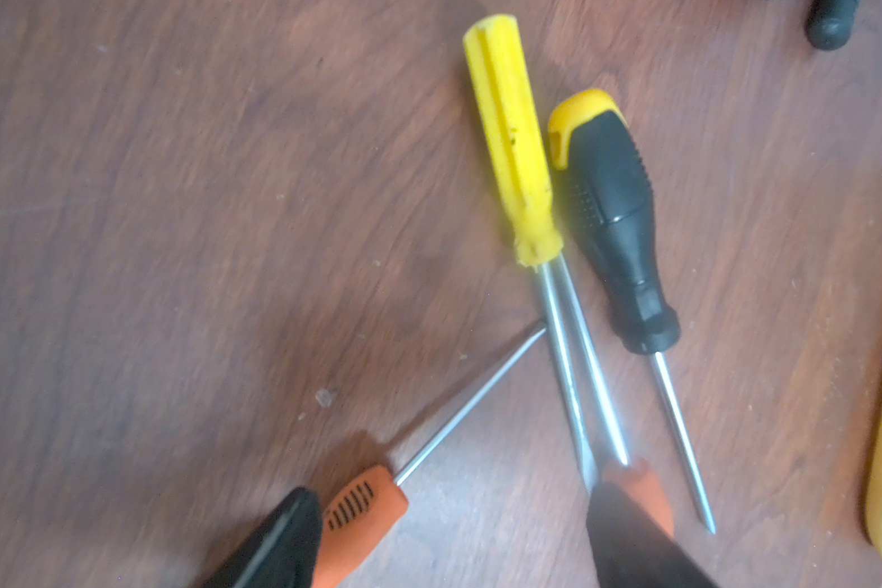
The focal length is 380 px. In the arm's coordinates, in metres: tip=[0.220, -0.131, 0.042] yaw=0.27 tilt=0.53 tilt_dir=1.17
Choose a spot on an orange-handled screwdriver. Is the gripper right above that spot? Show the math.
Orange-handled screwdriver: at (371, 503)
Going straight down, the gripper lands at: (424, 434)
Offset right in the image ≈ -0.019 m
Offset up in the image ≈ -0.010 m
Image right, in the arm's axes = (cos(yaw), sin(yaw)) = (cos(0.27), sin(0.27)) = (0.964, 0.267)
Image up, in the arm's axes = (-sin(yaw), cos(yaw)) = (-0.267, 0.964)
Move = offset right × image right + offset up × image up = -0.019 × (0.964, 0.267) + (-0.010) × (-0.267, 0.964) = (-0.016, -0.015) m
New position = tip + move = (0.220, -0.131) + (-0.016, -0.015) = (0.204, -0.146) m
Length of the move = √((-0.016)² + (-0.015)²) = 0.022 m
Lined up (within 0.02 m)? 0.022 ≥ 0.02, so no
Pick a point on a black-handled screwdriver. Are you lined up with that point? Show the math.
Black-handled screwdriver: at (599, 177)
Going straight down, the gripper lands at: (424, 434)
Offset right in the image ≈ 0.050 m
Offset up in the image ≈ 0.079 m
Image right, in the arm's axes = (cos(yaw), sin(yaw)) = (cos(0.27), sin(0.27)) = (0.964, 0.267)
Image up, in the arm's axes = (-sin(yaw), cos(yaw)) = (-0.267, 0.964)
Move = offset right × image right + offset up × image up = 0.050 × (0.964, 0.267) + 0.079 × (-0.267, 0.964) = (0.027, 0.090) m
New position = tip + move = (0.220, -0.131) + (0.027, 0.090) = (0.247, -0.041) m
Length of the move = √(0.027² + 0.090²) = 0.094 m
Lined up (within 0.02 m)? 0.094 ≥ 0.02, so no
